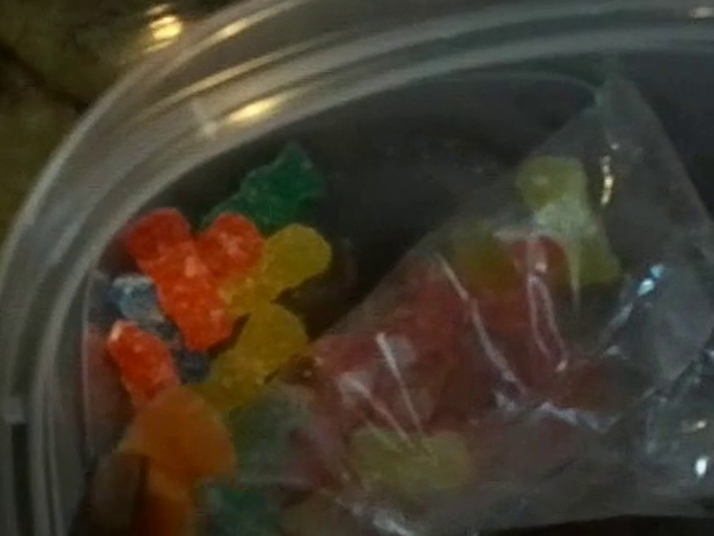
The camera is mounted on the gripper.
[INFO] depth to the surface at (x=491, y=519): 9in
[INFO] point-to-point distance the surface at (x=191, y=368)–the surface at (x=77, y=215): 3in
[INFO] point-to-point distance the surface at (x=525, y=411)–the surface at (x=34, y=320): 4in
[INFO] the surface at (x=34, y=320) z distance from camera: 6in
